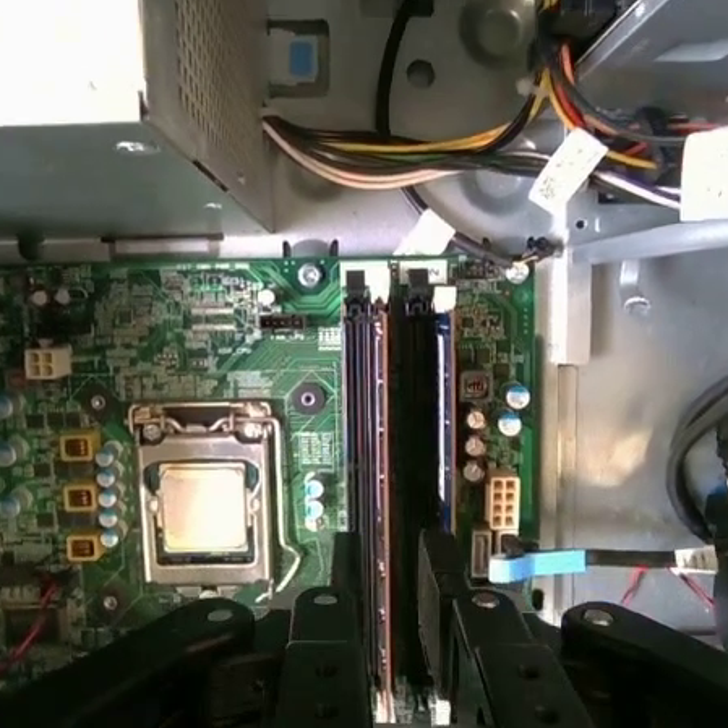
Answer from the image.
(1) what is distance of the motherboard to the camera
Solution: About 22.6 cm.
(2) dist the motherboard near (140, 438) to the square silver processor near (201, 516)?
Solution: I get 3.5 cm.
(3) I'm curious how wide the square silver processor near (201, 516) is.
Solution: It's about 3.1 cm across.
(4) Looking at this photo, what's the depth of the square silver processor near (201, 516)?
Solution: 22.7 cm, roughly.
